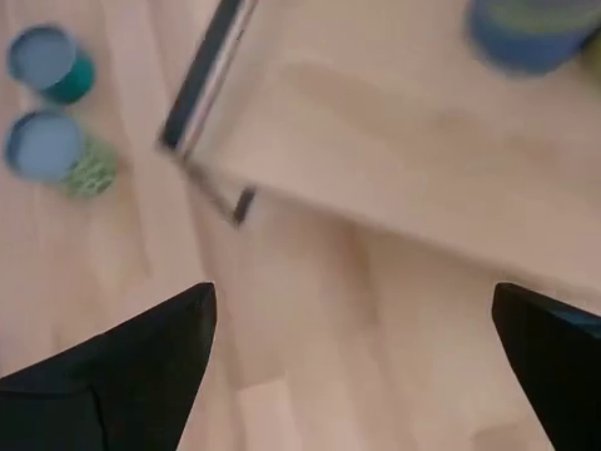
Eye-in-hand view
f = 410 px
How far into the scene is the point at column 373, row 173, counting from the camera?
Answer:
22.9 centimetres.
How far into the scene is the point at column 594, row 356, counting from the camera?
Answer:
7.0 centimetres.
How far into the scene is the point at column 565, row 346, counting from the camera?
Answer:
7.7 centimetres.
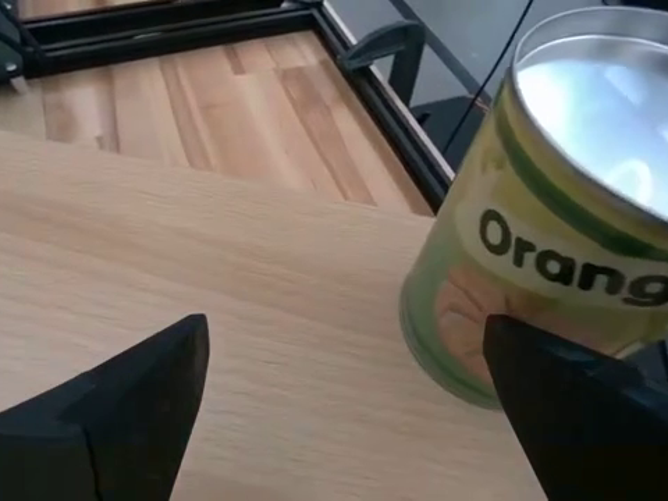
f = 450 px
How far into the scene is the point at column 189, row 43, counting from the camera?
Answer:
47.6 centimetres.
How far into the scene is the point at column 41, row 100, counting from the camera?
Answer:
42.1 centimetres.
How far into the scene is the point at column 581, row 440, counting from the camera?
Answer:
7.8 centimetres.
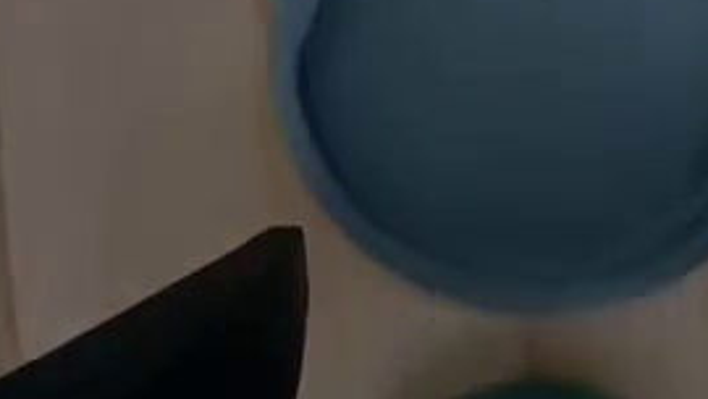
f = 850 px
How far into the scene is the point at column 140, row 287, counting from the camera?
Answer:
16.0 centimetres.
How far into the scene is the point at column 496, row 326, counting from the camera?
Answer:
15.8 centimetres.
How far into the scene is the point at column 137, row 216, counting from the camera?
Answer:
15.7 centimetres.
